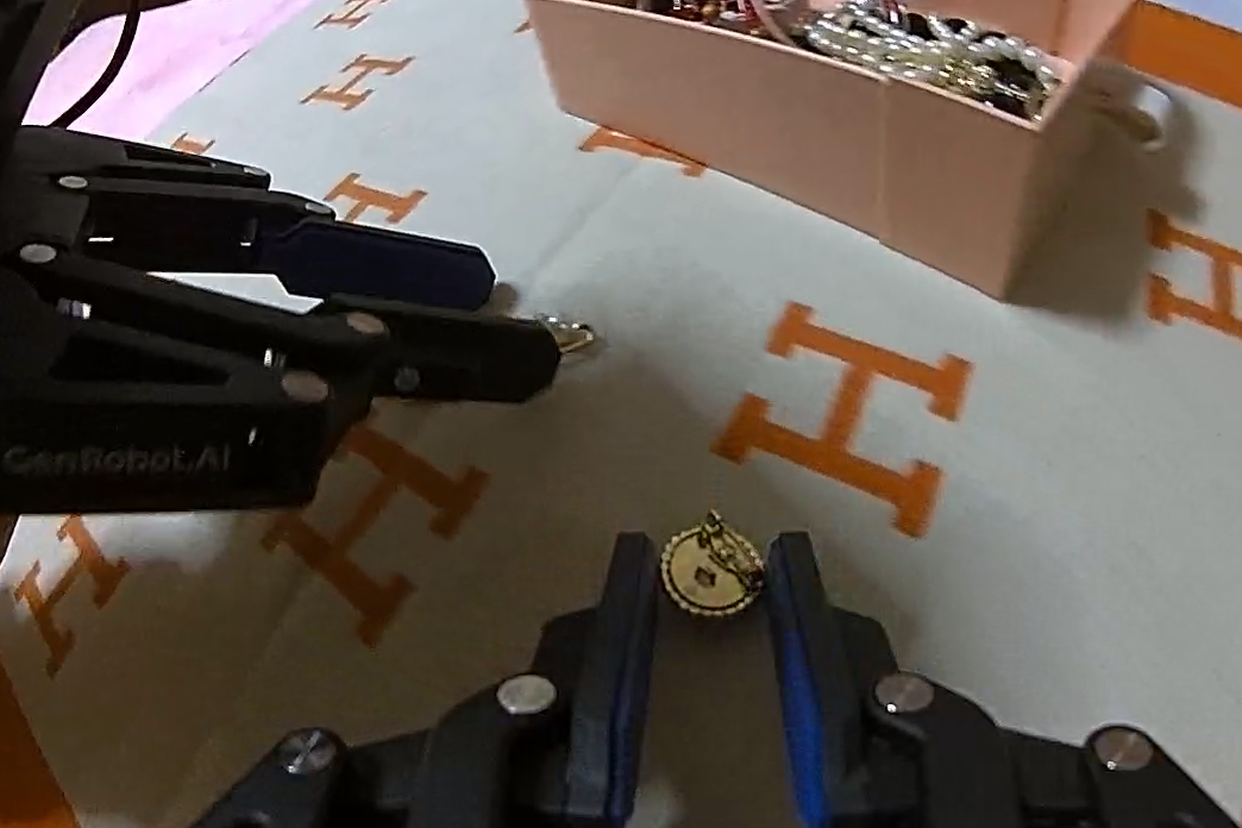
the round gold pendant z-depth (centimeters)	12.5
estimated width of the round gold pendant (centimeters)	1.8
